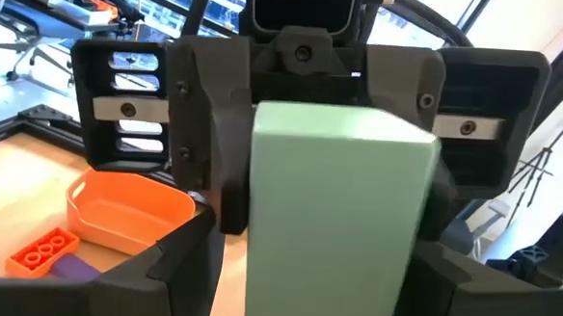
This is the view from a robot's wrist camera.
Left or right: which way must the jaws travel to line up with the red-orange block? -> left
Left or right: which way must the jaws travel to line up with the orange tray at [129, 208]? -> left
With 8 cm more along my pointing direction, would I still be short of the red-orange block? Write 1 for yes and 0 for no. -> 1
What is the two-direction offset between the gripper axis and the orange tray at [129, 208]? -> 20.7 cm left, 16.9 cm down
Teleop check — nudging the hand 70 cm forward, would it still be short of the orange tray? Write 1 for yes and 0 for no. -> 0
